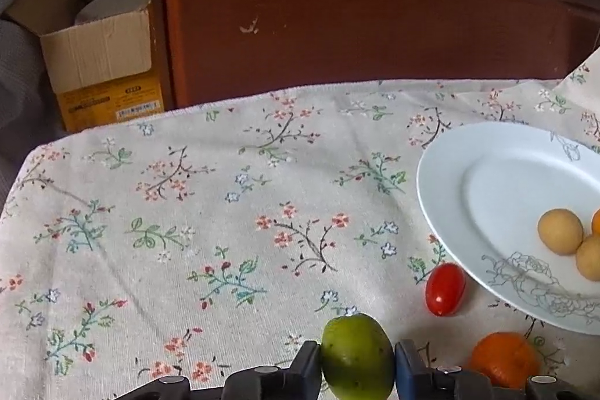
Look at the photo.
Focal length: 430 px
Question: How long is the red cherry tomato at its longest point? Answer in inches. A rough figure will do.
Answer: 1 inch.

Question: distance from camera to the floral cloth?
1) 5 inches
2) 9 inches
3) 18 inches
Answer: 2

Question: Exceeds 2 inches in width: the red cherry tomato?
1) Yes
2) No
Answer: 2

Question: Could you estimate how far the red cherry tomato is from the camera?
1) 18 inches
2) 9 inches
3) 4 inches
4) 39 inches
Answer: 2

